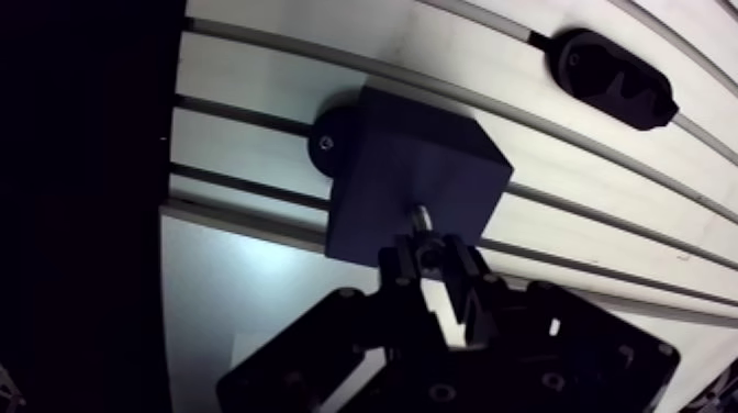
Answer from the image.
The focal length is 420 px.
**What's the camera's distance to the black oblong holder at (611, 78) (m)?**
0.20

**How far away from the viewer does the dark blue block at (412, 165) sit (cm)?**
19

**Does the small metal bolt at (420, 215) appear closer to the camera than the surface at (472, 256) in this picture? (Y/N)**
N

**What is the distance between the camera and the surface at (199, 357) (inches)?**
15

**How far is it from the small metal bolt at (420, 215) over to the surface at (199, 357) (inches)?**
11

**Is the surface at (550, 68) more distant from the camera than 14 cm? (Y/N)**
Y

